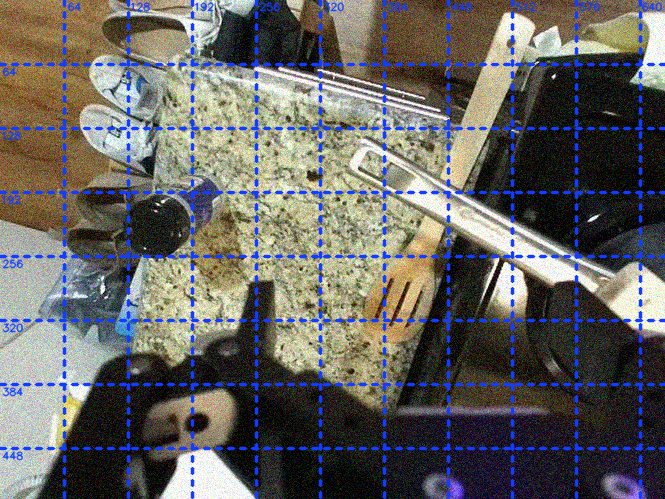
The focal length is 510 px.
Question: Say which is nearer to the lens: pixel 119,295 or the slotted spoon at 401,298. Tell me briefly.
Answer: The slotted spoon at 401,298.

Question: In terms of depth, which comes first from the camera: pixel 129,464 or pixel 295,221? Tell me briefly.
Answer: Pixel 129,464 is in front.

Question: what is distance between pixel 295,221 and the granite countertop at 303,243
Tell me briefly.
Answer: Just about 2.2 cm.

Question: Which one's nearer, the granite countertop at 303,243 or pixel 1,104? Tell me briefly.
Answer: The granite countertop at 303,243, I think.

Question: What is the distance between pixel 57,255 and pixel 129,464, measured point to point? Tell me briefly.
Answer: Approximately 142.1 cm.

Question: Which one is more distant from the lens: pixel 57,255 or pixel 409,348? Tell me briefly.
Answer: My answer is pixel 57,255.

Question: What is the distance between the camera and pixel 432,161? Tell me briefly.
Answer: 43.2 cm.

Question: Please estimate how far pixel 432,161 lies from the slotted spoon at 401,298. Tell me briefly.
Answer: Roughly 12.5 cm in a straight line.

